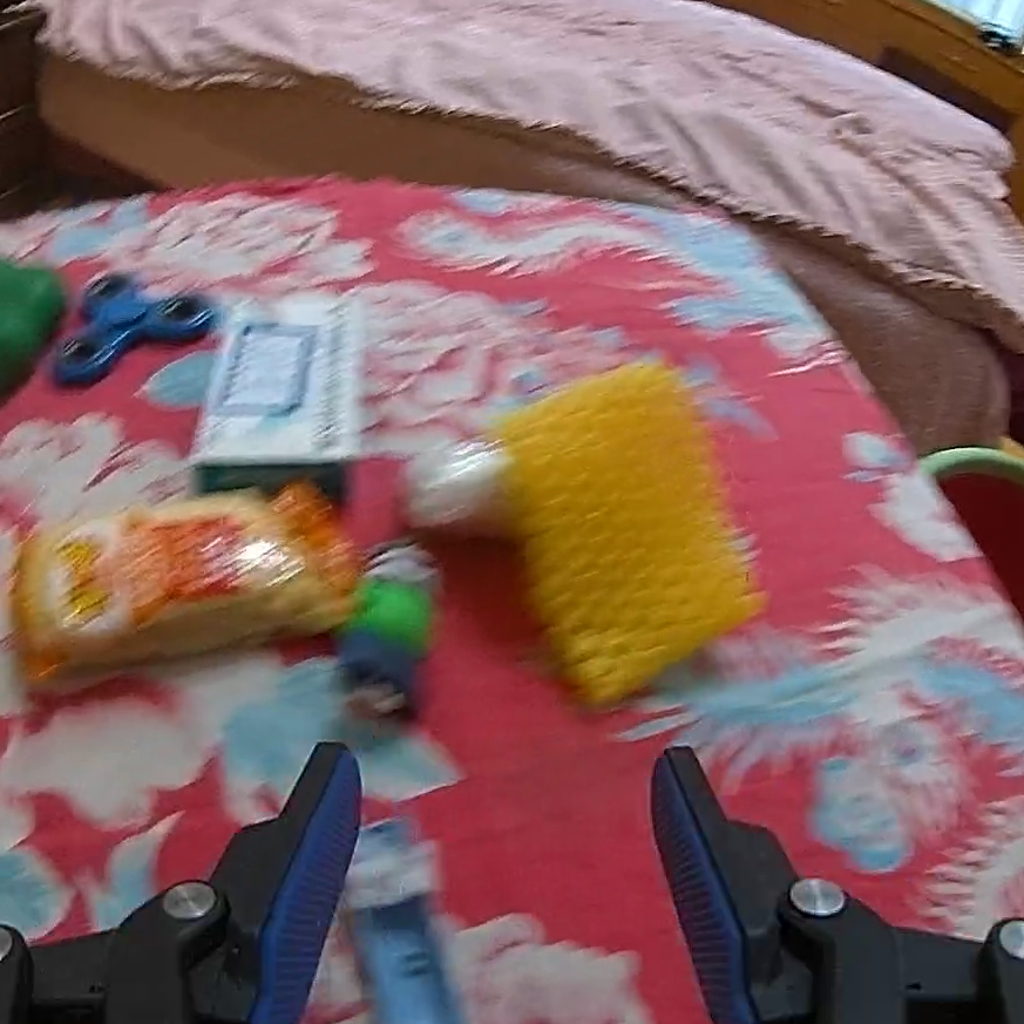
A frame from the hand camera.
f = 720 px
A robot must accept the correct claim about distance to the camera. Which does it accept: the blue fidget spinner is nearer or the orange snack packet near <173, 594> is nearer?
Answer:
the orange snack packet is nearer
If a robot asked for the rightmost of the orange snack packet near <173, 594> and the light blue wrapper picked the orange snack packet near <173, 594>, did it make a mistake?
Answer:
yes
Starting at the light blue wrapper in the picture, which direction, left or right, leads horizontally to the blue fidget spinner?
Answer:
left
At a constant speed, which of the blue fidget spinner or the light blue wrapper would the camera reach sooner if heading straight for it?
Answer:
the light blue wrapper
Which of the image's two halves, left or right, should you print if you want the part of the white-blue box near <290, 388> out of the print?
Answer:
right
